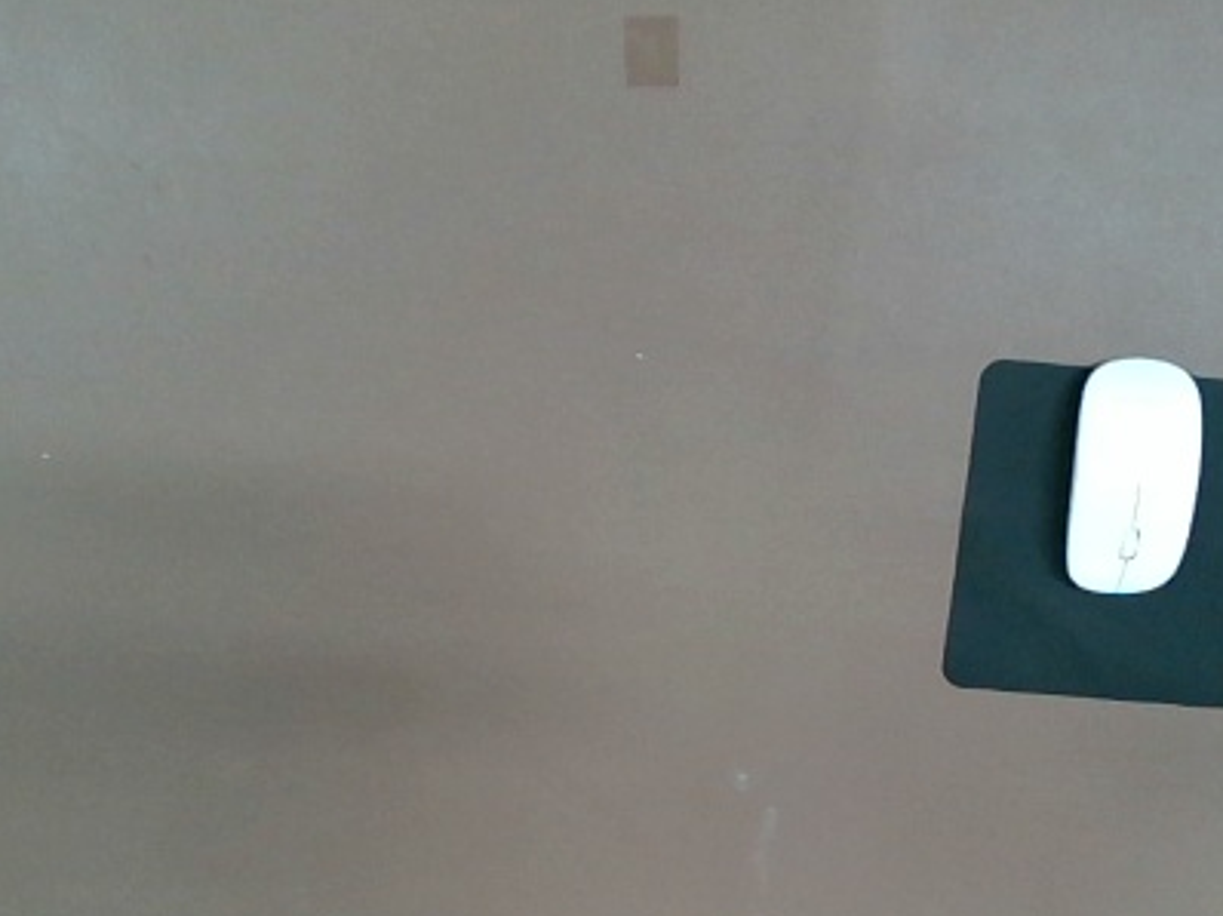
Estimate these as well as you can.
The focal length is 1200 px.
The white mouse seen at (1138, 441) sits 21.7 inches from the camera.
For the white mouse seen at (1138, 441), the width is 2.3 inches.
The true length of the white mouse seen at (1138, 441), not its pixel size, is 4.3 inches.
